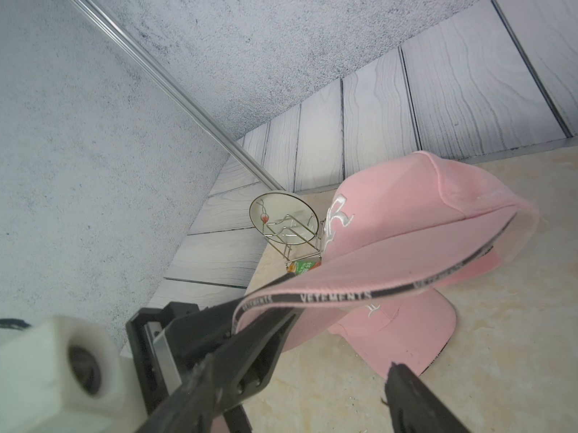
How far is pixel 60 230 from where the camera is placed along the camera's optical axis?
55.2 cm

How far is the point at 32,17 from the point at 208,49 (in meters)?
0.347

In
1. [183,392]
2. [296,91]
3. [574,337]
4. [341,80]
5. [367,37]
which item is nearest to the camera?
[183,392]

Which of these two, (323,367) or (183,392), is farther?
(323,367)

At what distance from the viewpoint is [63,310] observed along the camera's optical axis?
1.768ft

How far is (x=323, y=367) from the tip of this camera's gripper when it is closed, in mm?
420

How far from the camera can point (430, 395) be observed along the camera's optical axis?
69 mm

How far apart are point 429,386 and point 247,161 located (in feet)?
2.146

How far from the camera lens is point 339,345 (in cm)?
45.0

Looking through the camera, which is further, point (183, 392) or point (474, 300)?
point (474, 300)

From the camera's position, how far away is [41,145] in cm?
54.7

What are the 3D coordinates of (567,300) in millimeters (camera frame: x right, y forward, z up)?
(347, 276, -97)

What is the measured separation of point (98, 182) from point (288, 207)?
45.1 centimetres

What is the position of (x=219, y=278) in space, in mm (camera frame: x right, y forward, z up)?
(-214, 764, -183)

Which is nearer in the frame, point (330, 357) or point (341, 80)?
point (330, 357)

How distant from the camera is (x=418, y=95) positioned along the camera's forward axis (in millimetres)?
451

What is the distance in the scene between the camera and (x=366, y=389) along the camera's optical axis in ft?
1.239

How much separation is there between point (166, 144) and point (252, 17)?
1.250 feet

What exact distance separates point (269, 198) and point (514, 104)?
0.474 m

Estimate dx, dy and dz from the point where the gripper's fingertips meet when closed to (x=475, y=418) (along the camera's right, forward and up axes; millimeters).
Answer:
(227, 184, -179)

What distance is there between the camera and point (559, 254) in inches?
11.97

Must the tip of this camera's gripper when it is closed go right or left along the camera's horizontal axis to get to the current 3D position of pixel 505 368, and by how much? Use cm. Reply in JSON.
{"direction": "right", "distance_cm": 26.9}

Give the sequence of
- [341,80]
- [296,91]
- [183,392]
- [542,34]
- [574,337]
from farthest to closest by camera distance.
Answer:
[296,91]
[341,80]
[542,34]
[574,337]
[183,392]

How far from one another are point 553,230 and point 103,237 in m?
0.861

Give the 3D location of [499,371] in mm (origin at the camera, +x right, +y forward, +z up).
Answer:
(270, 284, -184)

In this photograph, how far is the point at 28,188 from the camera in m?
0.528

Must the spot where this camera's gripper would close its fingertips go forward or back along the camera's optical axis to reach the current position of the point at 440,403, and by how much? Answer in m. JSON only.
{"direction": "back", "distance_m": 0.027}
